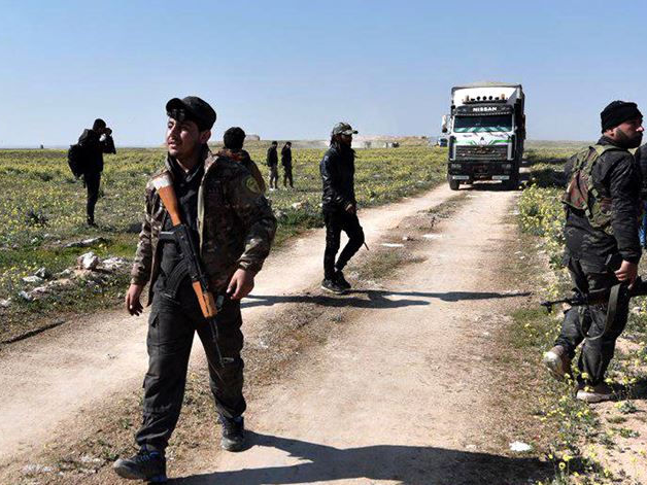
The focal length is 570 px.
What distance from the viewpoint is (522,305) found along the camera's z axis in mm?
7743

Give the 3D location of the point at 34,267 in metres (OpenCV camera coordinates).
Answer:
(-4.56, 0.39, 9.41)

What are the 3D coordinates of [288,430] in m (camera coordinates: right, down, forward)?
(-0.27, 1.47, 4.50)

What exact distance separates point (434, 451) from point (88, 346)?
4.20 meters

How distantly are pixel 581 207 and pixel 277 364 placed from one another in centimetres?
329

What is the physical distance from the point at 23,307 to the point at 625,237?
7048 mm

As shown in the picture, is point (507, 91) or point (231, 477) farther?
point (507, 91)

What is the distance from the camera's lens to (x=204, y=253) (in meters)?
3.69

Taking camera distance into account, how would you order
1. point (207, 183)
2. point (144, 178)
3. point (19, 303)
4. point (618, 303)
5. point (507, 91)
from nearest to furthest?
point (207, 183), point (618, 303), point (19, 303), point (507, 91), point (144, 178)

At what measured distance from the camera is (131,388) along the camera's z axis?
536 centimetres

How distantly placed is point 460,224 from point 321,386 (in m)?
10.6

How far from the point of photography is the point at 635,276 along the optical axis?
438 cm

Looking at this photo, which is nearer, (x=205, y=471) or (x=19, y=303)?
(x=205, y=471)

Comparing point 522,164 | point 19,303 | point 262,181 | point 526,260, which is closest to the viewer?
point 262,181

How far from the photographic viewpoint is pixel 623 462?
3.79 meters

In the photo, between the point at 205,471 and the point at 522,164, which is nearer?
the point at 205,471

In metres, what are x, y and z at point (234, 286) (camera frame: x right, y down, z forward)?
(-0.54, 0.27, 3.55)

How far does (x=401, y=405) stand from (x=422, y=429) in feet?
1.52

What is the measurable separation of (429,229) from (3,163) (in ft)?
183

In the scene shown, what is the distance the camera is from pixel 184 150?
367cm

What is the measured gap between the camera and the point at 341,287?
28.3 ft

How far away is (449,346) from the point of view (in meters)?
6.35

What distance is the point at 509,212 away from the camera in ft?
56.9
